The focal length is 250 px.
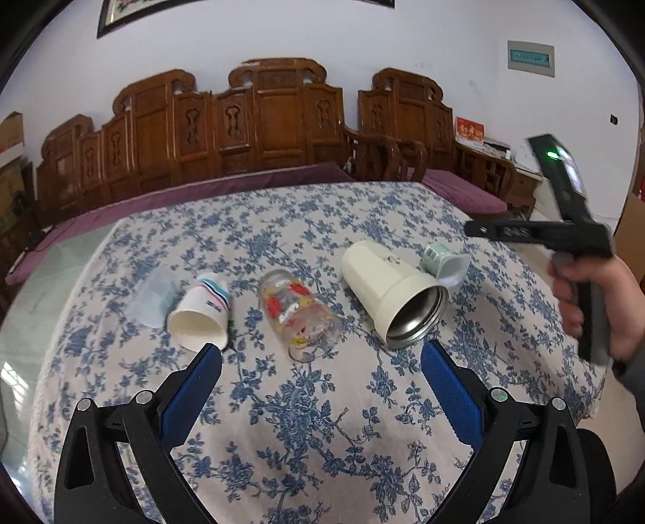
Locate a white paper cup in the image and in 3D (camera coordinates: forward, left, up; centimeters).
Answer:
(202, 312), at (23.6, 12.6, -4.1)

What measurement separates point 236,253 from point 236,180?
0.777m

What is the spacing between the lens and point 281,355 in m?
0.272

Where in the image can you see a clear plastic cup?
[152,296]

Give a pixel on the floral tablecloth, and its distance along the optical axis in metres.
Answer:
[306,407], 0.223 metres

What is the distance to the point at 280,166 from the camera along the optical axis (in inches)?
47.92

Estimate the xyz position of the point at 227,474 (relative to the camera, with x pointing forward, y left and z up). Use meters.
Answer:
(0.159, 0.087, -0.184)

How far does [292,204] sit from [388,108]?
1130 mm

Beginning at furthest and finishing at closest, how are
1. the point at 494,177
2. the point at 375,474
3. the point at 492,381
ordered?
the point at 494,177 > the point at 492,381 > the point at 375,474

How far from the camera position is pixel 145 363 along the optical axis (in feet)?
0.786

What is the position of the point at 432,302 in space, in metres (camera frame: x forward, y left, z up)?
(0.286, -0.138, -0.035)

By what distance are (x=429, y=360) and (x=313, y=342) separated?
19.5 centimetres

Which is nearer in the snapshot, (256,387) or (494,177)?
(256,387)

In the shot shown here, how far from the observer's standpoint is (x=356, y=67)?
1062 millimetres

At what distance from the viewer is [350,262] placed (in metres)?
0.323

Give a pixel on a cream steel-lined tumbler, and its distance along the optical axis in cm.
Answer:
[393, 292], 24.6 cm

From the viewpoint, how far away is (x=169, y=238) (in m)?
0.465

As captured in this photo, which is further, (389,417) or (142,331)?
(142,331)

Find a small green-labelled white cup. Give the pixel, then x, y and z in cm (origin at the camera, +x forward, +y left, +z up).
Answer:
(446, 262), at (33.8, -18.5, 1.7)

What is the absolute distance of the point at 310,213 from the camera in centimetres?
55.1

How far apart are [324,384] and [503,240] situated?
0.228 metres

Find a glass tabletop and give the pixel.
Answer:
(24, 315)

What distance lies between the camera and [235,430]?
0.197m
